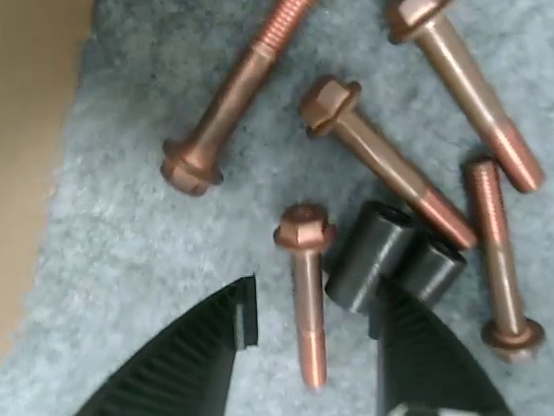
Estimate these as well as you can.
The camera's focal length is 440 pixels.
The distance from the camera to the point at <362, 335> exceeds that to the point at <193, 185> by 4 cm.
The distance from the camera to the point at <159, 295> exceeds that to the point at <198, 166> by 3 cm.
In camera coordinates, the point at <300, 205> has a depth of 15 cm.
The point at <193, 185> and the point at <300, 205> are 4 cm apart.
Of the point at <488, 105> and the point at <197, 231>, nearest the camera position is the point at <488, 105>.
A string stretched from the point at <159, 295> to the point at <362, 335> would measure 8 cm.
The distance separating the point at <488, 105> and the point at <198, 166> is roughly 9 cm.
